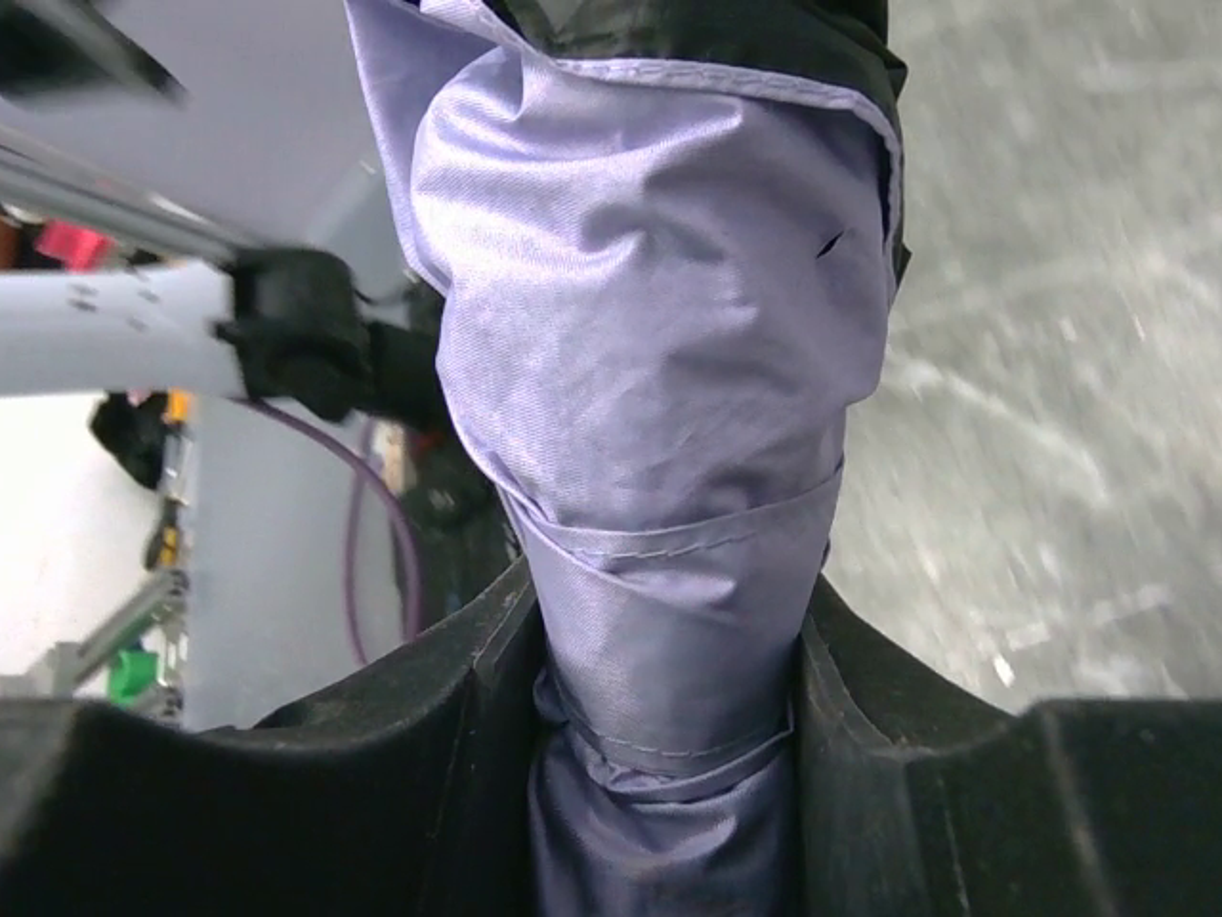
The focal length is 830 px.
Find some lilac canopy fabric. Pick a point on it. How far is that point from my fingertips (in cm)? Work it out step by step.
Where the fingertips would meet: at (674, 558), depth: about 14.9 cm
Lilac canopy fabric: at (648, 201), depth: about 8.0 cm
Ahead = object depth - fingertip depth = 8.0 - 14.9 = -6.9 cm
Right of the fingertips: about 0.0 cm
Down from the fingertips: about -4.3 cm
Distance = sqrt(ahead^2 + right^2 + down^2) = sqrt((-6.9)^2 + 0.0^2 + (-4.3)^2) = 8.1 cm
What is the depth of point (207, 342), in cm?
44.5
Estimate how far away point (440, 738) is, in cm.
7.1
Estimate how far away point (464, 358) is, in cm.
9.0
